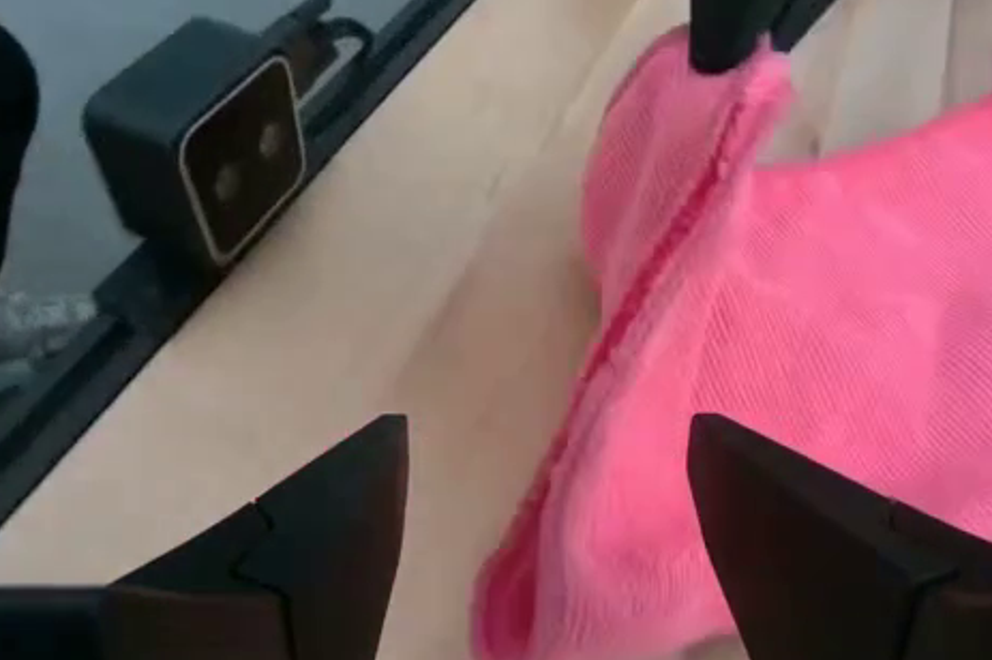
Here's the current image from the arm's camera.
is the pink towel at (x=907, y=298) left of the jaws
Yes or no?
no
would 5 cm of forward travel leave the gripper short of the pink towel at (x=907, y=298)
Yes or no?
yes
